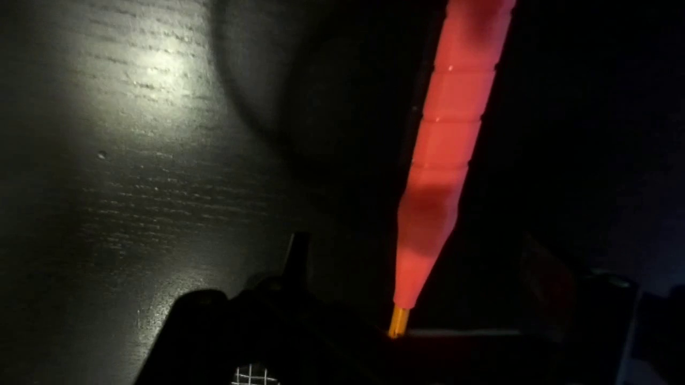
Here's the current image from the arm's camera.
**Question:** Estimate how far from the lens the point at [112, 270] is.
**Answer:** 21.2 cm

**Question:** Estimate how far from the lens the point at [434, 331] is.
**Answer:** 22.5 cm

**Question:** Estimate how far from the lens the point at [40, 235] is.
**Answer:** 20.4 cm

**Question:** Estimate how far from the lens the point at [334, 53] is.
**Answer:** 17.0 cm

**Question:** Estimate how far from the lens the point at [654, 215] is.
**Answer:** 19.7 cm

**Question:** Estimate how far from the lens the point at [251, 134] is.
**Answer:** 18.4 cm

